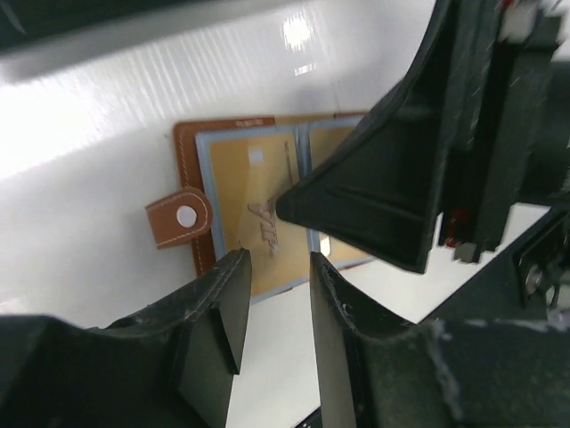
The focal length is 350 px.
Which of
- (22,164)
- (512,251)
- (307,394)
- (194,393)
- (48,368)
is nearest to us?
(48,368)

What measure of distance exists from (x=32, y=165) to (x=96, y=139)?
0.028 m

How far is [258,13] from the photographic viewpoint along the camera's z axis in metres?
0.185

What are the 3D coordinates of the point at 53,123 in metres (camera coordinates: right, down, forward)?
(-0.101, -0.040, 0.149)

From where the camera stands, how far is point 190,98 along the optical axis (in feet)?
0.574

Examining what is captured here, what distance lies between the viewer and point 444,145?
0.407 feet

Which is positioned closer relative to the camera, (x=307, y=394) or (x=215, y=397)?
(x=215, y=397)

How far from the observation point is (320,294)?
0.323ft

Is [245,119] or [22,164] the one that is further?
[245,119]

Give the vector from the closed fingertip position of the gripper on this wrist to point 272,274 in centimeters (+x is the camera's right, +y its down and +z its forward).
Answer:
(-0.5, 1.8, 5.9)

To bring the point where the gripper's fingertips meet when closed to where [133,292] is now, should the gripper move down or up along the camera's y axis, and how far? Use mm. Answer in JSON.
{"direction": "down", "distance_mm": 22}

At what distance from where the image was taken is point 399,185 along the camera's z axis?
0.147 m

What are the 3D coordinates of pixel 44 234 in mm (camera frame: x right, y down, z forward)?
(-109, 7, 153)

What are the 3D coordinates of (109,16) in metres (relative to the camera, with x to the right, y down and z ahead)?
(-0.065, -0.073, 0.126)

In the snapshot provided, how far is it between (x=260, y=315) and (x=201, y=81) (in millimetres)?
137

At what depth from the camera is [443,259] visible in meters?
0.296

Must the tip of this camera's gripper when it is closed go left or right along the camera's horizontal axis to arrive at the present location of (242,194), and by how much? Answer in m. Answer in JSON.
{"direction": "left", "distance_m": 0.021}

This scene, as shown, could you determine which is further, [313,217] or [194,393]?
[313,217]

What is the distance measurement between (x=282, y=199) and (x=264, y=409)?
0.141 meters

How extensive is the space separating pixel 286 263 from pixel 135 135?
0.356 feet

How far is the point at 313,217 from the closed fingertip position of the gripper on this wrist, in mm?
38

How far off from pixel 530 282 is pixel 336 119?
299 mm

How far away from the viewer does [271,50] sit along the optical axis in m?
0.192

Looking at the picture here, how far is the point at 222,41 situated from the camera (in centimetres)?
17.8

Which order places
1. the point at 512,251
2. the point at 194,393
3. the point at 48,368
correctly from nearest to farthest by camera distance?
1. the point at 48,368
2. the point at 194,393
3. the point at 512,251

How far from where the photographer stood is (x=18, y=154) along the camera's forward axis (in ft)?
0.474
